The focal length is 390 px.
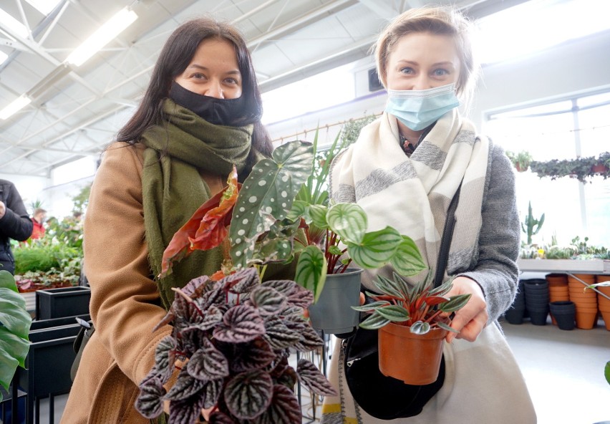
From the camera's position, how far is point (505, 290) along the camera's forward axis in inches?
30.8

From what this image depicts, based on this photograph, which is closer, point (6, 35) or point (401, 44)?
point (401, 44)

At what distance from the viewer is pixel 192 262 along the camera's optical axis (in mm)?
851

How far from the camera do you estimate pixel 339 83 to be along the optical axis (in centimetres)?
809

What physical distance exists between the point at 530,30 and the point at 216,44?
634cm

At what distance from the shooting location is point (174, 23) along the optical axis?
22.1ft

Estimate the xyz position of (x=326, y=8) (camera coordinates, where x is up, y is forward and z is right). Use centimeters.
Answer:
(298, 563, 32)

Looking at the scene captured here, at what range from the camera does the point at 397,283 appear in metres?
0.71

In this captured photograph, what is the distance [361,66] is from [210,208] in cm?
750

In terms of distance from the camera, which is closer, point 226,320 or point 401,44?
point 226,320

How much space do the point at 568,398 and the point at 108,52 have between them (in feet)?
30.9

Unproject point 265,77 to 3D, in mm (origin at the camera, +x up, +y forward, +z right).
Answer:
(2833, 8133, -838)

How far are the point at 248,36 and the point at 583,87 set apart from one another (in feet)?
17.5

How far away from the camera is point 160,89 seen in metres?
1.00

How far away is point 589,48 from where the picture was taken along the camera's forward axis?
5.33 m

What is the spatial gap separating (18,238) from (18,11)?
736cm

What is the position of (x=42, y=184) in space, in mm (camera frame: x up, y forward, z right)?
(1315, 18391, -12521)

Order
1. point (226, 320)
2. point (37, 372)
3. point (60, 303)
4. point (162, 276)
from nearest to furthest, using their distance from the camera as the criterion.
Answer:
point (226, 320), point (162, 276), point (37, 372), point (60, 303)

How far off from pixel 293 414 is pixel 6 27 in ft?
27.4

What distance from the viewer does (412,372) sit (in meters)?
0.65

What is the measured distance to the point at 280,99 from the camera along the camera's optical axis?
29.5 feet

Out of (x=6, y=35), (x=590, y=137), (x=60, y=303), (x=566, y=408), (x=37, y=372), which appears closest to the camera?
(x=37, y=372)

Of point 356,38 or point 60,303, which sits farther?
point 356,38
